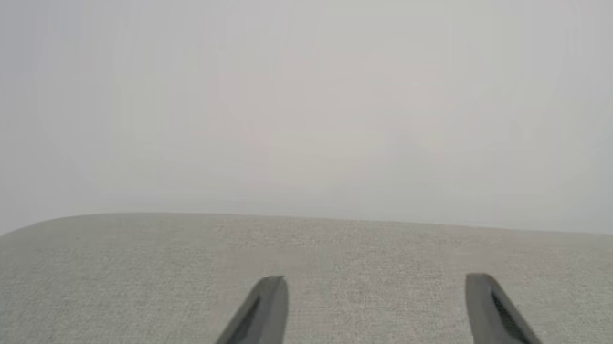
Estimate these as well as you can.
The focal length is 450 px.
(1) Let me know the depth of the point at (324, 93). [cm]
Solution: 55.7
(2) Need depth of the point at (214, 160) from the camera. [cm]
Solution: 59.5
(3) Can you measure the point at (35, 65) to the point at (214, 160) in cm?
Solution: 21.5
(4) Give me the range from the camera to the point at (220, 125). [cm]
Solution: 57.6
(5) distance camera the point at (216, 80)
[cm]
Solution: 55.7
(6) Distance of the point at (324, 93) relative to the point at (27, 58) in cm?
Solution: 32.9
(7) What depth does the camera see the point at (27, 58) at in cm?
Solution: 55.5
